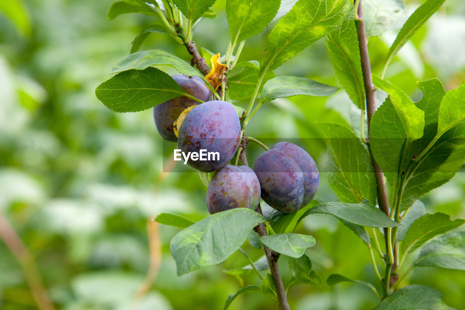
Prompt: From this vantage point, how far off is the plum tree branch at (268,250) in mm? Just the number.
Response: 332

Prompt: i need the depth for the green leaf at (354,213)
In mm, please. Just the number.
Response: 316

Prompt: How far into the scene is the thin stem at (255,91), counting from the camera in mm? Just the number.
Response: 342

Prompt: What's the depth to the plum at (210,134) in mm? Just the number.
Response: 315

Prompt: Please tell me the depth of the cluster of plums at (223,137) as seen from the camera. In mm, please. Just the number.
Response: 315

Prompt: distance camera the spot at (403,101)
In mm, please. Just the number.
Response: 315

Prompt: What's the z-distance of the spot at (387,112) from the camera in mm? Just the number.
Response: 334

